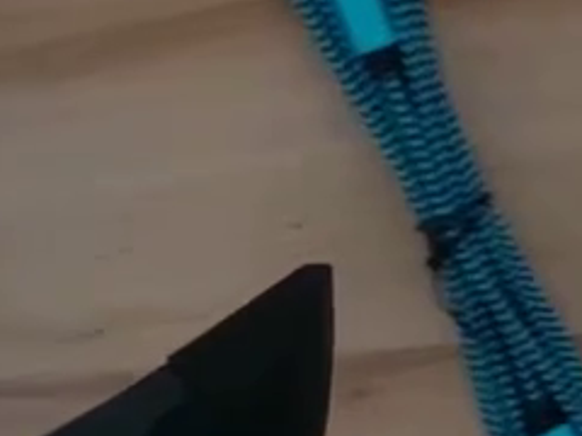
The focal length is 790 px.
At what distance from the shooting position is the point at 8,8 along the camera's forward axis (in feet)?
0.590

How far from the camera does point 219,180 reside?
0.580 feet

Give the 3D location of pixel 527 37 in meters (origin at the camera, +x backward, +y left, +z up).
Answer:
(-0.158, -0.050, 0.038)

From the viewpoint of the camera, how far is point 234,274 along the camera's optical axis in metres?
0.180

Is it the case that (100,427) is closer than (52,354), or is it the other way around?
(100,427)

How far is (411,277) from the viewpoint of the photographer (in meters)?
0.172

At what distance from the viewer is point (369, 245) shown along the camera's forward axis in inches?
6.80

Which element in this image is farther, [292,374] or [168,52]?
[168,52]

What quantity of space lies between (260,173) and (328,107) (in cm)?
2.1

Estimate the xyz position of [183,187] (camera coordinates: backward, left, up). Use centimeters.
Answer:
(-17.9, 2.3, 0.7)

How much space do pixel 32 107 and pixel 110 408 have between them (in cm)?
12.7

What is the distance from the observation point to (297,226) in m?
0.175

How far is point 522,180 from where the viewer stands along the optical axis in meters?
0.164

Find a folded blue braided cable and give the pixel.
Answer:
(440, 236)

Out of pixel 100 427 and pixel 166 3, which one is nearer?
pixel 100 427

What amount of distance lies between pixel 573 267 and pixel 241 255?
7.3cm

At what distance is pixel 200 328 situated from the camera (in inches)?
7.23

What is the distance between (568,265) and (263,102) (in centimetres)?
7.5
